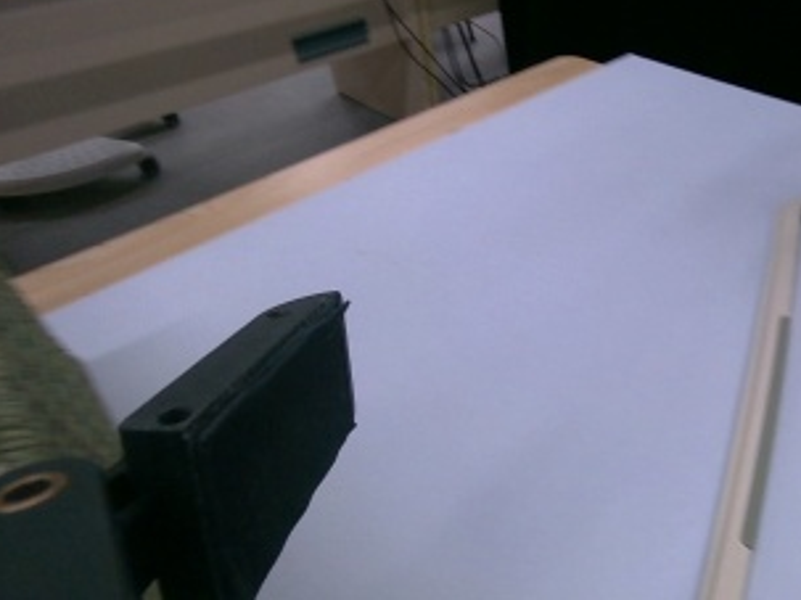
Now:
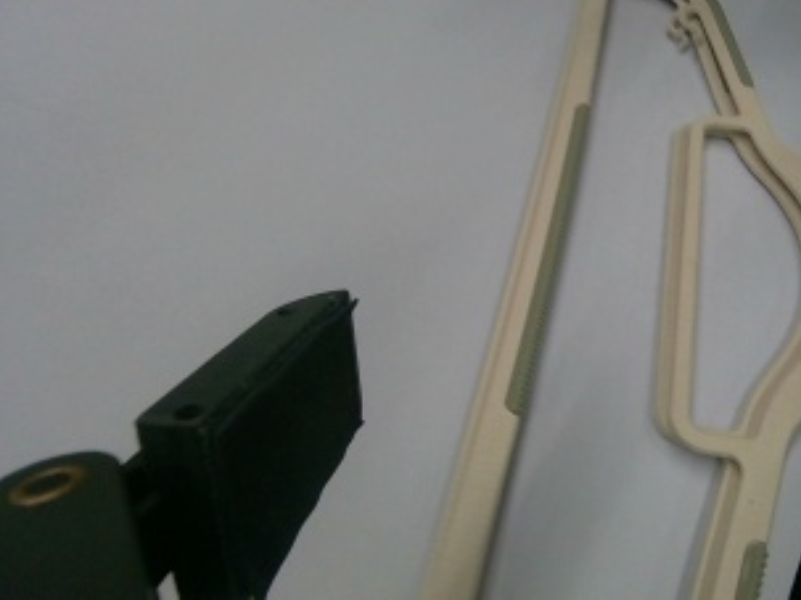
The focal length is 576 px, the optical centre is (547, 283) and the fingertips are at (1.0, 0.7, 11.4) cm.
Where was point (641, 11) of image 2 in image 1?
out of view
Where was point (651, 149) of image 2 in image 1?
out of view
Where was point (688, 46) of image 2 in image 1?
out of view
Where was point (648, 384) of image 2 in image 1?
out of view
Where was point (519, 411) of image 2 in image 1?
[750, 547]
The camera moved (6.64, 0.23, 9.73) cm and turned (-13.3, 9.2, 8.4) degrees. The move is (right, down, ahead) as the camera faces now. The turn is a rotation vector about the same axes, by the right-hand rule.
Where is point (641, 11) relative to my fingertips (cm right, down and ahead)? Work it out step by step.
Same point in image 1: out of view, so can't triangulate
Depth by eye ≈ 32.1 cm
Right of the camera = (x - centre x) × depth / focal length = (641 - 547) × 32.1 / 576 = 5.2 cm
Down from the camera = (y - centre y) × depth / focal length = (11 - 283) × 32.1 / 576 = -15.2 cm
Offset = (right, down, depth) - fingertips = (5.2, -15.2, 32.1) - (1.0, 0.7, 11.4) = (4.2, -15.9, 20.7) cm
Between the fingers? no
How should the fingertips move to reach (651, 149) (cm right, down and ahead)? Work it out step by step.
Same point in image 1: out of view, so can't triangulate
Depth by eye ≈ 25.7 cm
Right of the camera = (x - centre x) × depth / focal length = (651 - 547) × 25.7 / 576 = 4.6 cm
Down from the camera = (y - centre y) × depth / focal length = (149 - 283) × 25.7 / 576 = -6.0 cm
Offset = (right, down, depth) - fingertips = (4.6, -6.0, 25.7) - (1.0, 0.7, 11.4) = (3.6, -6.7, 14.3) cm
Between the fingers? no
